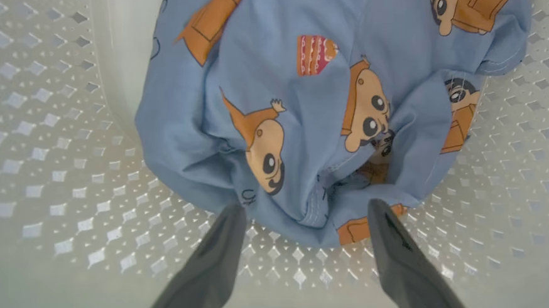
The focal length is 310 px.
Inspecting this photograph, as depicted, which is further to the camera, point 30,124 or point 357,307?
point 30,124

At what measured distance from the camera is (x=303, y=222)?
0.153 m

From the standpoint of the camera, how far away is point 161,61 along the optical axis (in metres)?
0.163

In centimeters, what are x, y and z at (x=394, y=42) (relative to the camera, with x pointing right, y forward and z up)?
(6.5, 16.2, 6.1)

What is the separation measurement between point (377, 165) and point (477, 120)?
88 mm

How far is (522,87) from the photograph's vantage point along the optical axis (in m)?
0.168

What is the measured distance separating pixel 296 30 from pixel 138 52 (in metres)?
0.110

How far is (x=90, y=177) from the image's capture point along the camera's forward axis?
17.9 cm

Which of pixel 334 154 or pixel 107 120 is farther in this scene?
pixel 107 120

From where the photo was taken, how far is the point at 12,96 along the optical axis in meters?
0.158

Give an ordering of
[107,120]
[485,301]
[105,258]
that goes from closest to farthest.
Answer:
1. [485,301]
2. [105,258]
3. [107,120]

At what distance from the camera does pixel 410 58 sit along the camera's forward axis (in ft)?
0.548

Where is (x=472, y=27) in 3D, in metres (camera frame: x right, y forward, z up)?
(0.114, 0.165, 0.074)

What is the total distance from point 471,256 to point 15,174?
8.76 inches

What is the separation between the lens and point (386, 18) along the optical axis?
0.511 ft

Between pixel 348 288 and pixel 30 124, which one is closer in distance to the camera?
pixel 348 288

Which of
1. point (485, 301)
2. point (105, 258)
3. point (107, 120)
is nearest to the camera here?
point (485, 301)

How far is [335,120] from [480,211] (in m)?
0.104

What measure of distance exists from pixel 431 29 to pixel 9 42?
0.213 meters

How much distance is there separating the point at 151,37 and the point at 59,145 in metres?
0.081

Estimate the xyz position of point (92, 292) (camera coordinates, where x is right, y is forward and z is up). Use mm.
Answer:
(-74, 134, -57)

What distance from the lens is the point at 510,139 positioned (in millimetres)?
171

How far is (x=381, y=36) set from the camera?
0.158 metres
